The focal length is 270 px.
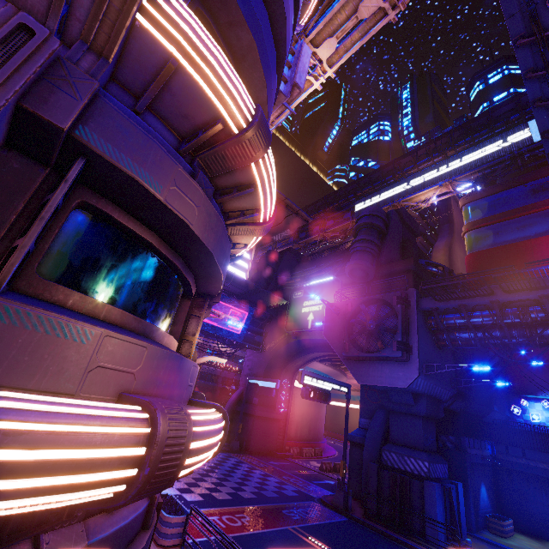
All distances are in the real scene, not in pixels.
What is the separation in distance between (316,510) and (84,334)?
770 inches

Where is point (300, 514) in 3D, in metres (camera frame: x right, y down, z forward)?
(1.45, 13.27, 15.20)

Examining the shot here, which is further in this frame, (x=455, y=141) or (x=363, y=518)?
(x=455, y=141)

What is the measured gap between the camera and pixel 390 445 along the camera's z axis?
17812 mm

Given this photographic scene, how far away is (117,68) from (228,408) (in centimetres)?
3490

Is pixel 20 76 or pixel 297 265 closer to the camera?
pixel 20 76

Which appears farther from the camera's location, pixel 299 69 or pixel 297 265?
pixel 297 265

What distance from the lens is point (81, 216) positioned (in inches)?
136

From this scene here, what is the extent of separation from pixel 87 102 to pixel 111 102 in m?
0.69

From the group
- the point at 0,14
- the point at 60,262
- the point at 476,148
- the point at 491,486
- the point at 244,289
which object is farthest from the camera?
the point at 476,148

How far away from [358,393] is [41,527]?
69660mm

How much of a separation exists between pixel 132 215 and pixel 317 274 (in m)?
30.8

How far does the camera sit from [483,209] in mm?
37719

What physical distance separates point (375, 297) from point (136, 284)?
1726cm

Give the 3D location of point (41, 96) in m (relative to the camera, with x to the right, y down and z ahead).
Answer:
(-2.17, -1.66, 2.56)

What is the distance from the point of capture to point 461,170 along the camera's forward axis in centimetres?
4019

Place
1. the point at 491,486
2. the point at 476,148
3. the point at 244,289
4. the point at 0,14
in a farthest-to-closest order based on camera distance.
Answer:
the point at 476,148
the point at 244,289
the point at 491,486
the point at 0,14

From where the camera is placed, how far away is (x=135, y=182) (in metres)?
3.26

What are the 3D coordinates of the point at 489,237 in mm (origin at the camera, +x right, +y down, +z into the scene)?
(27863, -4839, 35594)

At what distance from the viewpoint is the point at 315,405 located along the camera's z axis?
4000 centimetres

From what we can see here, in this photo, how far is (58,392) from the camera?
8.04 ft

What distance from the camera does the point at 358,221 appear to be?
28797mm

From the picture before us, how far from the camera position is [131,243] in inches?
155
